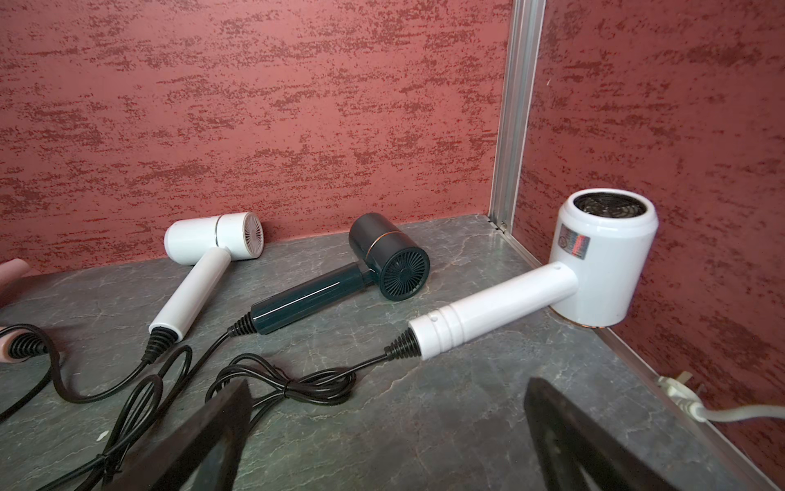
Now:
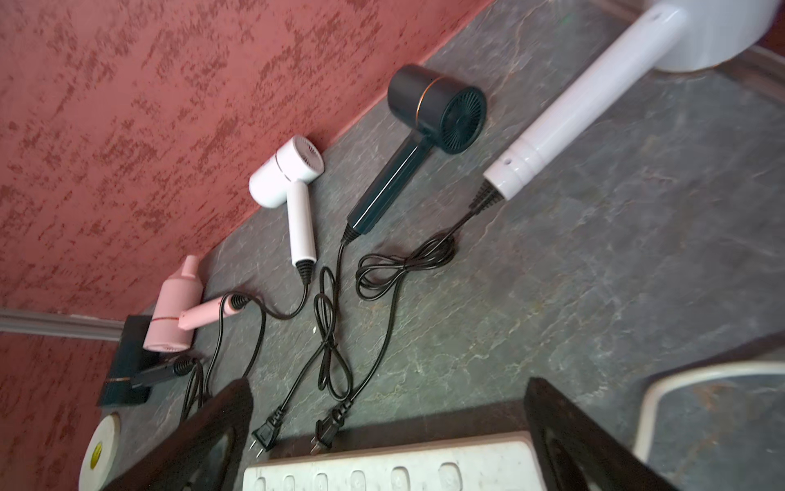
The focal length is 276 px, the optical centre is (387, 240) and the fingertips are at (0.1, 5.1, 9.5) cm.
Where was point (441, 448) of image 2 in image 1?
out of view
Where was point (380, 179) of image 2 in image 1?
[308, 285]
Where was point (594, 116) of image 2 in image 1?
[510, 317]
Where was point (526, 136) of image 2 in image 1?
[455, 305]
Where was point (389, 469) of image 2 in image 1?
out of view
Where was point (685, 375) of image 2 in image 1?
out of view
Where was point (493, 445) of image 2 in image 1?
out of view
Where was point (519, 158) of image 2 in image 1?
[445, 321]
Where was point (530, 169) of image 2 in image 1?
[451, 337]
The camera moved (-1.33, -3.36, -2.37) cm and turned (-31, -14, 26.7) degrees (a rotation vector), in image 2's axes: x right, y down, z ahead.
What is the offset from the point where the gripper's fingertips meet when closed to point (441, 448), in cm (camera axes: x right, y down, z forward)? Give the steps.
Match in image 1: out of view, so can't triangulate
Depth by eye ≈ 20.4 cm
Right of the camera ≈ 4.0 cm
Down from the camera ≈ 14.3 cm
Offset = (right, down, depth) − fingertips = (4.0, 14.3, 20.4) − (0.1, 5.1, 9.5) = (3.9, 9.2, 10.9) cm
Is that point where the fingertips would close? no
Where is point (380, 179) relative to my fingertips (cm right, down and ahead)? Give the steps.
Match in image 1: (308, 285)
Lens distortion: small, but non-square pixels can throw off triangulation
Depth by eye ≈ 33.0 cm
Right of the camera ≈ -0.8 cm
Down from the camera ≈ -6.8 cm
Offset = (right, down, depth) − fingertips = (-0.8, -6.8, 33.0) − (0.1, 5.1, 9.5) = (-0.9, -11.9, 23.5) cm
Is that point where the fingertips would close? no
